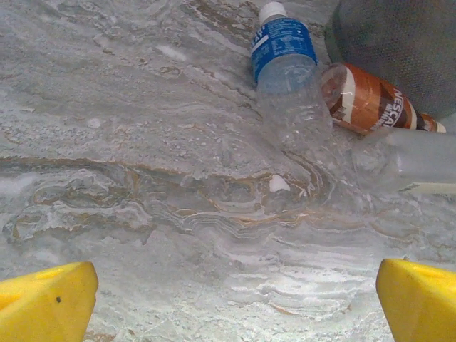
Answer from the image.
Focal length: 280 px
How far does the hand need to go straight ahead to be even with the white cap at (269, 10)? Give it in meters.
Still 0.277 m.
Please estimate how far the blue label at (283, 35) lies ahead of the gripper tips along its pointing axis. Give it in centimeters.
22.8 cm more.
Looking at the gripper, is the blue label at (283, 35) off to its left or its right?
Right, I think.
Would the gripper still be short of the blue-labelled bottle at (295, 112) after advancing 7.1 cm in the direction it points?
yep
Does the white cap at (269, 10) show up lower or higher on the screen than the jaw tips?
The white cap at (269, 10) is higher in the photo.
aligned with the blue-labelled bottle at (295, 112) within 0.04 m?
nope
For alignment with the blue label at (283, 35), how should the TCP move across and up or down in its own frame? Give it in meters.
Shift 0.046 m to the right and 0.074 m up.
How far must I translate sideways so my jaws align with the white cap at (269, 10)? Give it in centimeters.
It comes to 3.7 cm to the right.
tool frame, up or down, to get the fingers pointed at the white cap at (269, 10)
In the gripper's own frame, the vertical direction toward the white cap at (269, 10) is up.
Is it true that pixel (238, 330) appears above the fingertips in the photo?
Nope.
